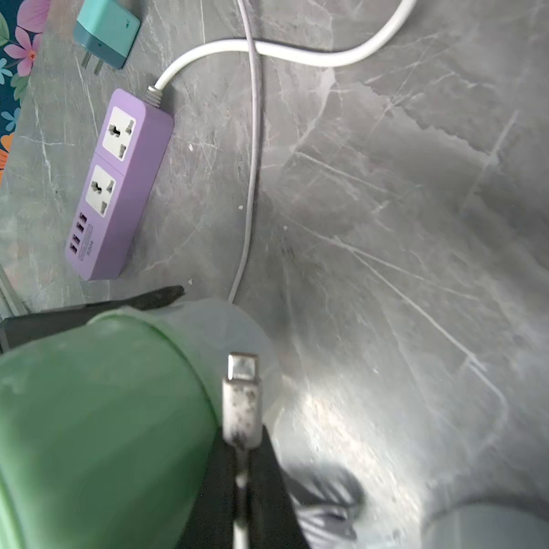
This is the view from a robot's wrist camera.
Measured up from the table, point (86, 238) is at 3.0 cm.
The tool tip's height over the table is 11.6 cm.
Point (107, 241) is 2.4 cm above the table.
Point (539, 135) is 0.0 cm above the table.
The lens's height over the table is 19.6 cm.
